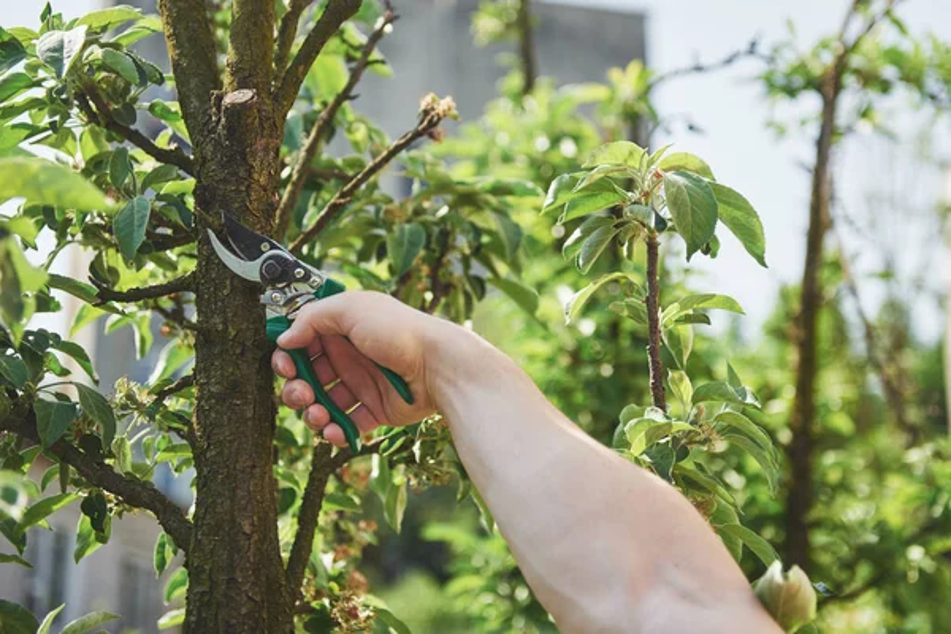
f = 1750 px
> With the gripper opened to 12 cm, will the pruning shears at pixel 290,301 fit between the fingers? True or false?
True.
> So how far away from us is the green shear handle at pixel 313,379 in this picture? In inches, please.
52.3 in.
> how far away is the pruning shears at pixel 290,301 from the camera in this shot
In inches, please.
51.5 in.
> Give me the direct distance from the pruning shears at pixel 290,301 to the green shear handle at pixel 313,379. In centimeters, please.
6.4 cm.
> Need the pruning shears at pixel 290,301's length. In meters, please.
0.199 m.
